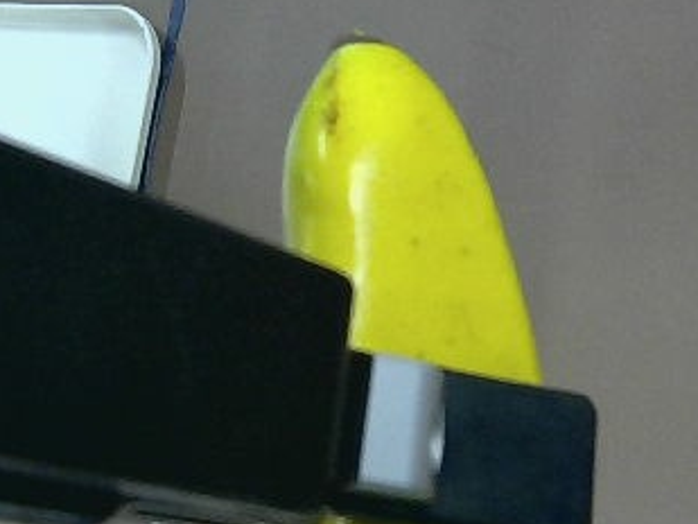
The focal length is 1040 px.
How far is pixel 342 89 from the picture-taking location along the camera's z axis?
16.0 cm

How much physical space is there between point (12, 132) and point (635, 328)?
0.389 m

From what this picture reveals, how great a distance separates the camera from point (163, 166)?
21.69 inches

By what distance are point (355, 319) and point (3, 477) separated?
56 mm

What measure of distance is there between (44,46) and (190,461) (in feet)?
1.791

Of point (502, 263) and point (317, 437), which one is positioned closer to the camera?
point (317, 437)

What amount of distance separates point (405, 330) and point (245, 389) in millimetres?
41

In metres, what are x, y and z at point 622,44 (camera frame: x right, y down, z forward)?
(0.111, -0.089, 0.420)

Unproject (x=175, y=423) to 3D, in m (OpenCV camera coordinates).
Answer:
(-0.018, 0.016, 0.108)

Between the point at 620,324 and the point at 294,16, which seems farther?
the point at 294,16

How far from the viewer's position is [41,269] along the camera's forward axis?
0.099m

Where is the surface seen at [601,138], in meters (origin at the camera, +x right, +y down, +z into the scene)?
(0.103, -0.050, 0.421)

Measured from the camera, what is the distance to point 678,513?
39.3cm

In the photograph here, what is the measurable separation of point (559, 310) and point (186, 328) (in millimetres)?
333

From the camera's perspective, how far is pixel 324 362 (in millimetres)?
122

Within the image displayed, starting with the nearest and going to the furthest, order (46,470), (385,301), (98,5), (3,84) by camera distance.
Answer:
(46,470) → (385,301) → (98,5) → (3,84)

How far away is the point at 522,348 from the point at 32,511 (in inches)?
2.88

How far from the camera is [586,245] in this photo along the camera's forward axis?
421 mm

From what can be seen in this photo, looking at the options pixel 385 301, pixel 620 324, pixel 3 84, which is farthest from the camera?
pixel 3 84

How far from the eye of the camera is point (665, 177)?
0.406 metres

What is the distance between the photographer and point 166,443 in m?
0.107

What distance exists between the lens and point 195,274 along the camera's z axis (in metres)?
0.110
